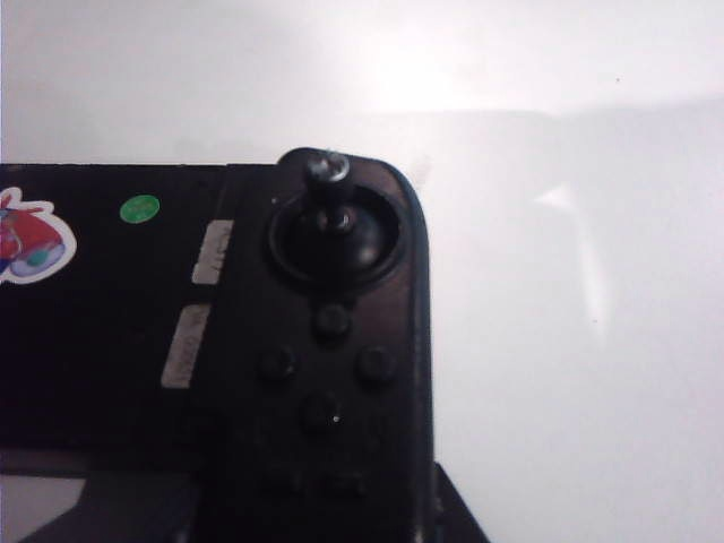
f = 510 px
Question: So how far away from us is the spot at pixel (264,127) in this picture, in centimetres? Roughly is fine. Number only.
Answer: 19

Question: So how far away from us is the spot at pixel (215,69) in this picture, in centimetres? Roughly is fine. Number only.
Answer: 20

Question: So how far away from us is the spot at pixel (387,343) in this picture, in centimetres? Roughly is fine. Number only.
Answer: 9

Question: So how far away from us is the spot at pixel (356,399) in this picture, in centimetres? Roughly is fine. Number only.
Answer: 9

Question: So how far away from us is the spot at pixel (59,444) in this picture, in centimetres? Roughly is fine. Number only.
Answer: 10

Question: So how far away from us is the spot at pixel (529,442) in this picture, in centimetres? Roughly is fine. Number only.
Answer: 13

